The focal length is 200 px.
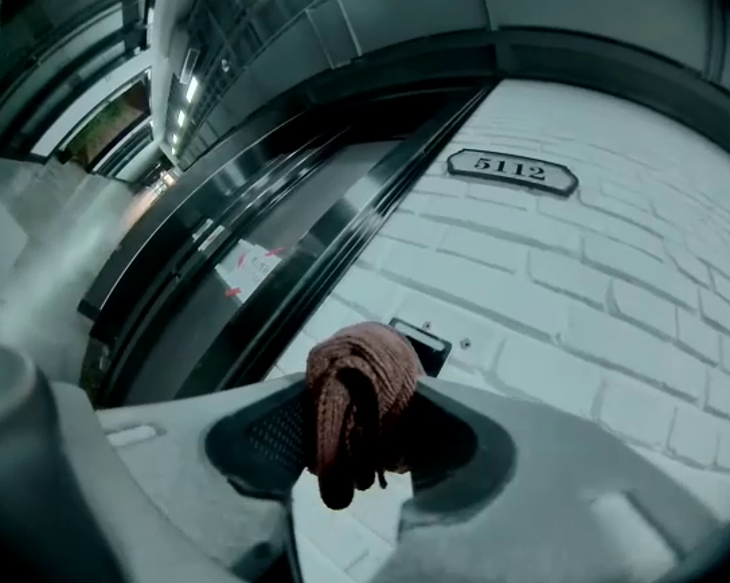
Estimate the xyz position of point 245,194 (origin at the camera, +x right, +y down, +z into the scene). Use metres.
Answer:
(-0.709, -0.563, 1.012)

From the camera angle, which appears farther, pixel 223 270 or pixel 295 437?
pixel 223 270

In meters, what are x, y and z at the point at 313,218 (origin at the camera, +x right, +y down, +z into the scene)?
(-0.209, -0.296, 0.779)

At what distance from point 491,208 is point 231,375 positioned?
0.47 m

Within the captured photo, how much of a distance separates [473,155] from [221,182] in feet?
6.87

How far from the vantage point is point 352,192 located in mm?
363

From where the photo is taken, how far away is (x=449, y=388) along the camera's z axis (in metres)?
0.08

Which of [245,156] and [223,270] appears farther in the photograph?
[245,156]

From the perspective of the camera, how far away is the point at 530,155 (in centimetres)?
33.1

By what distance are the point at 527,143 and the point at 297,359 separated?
2.276 feet

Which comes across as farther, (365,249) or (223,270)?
(223,270)

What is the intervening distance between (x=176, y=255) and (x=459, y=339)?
1.91 m

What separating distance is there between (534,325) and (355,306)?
0.730ft

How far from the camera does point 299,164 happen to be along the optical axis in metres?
1.01

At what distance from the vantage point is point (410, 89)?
0.92 m

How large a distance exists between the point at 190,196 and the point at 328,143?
1375mm

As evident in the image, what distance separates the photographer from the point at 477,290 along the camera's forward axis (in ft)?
0.77

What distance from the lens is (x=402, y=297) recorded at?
266 mm

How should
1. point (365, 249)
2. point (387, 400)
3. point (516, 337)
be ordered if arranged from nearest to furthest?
point (387, 400), point (516, 337), point (365, 249)

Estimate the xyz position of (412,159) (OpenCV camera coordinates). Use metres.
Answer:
(0.102, -0.280, 0.375)

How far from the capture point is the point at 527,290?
0.21 m

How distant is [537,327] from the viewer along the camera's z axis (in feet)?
0.62

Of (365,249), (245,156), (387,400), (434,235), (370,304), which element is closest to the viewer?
(387,400)
